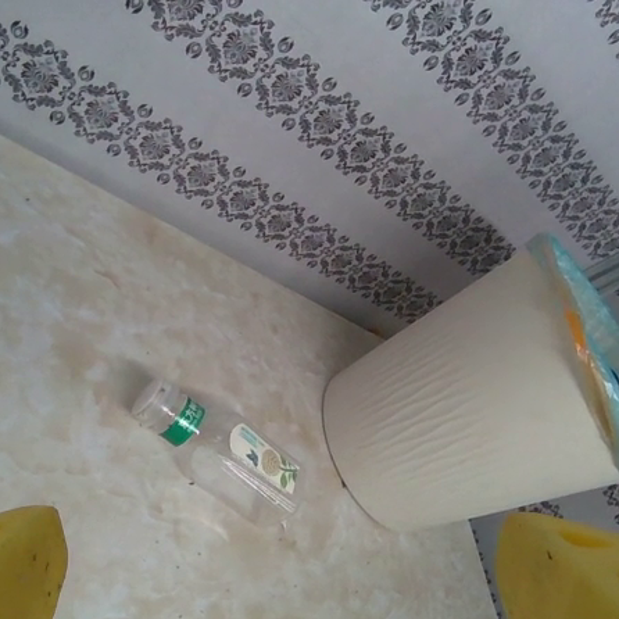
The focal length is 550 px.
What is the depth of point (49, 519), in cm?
8.9
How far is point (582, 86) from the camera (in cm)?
55.9
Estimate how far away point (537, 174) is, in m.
0.654
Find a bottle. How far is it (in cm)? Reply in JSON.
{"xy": [222, 454], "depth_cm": 44.9}
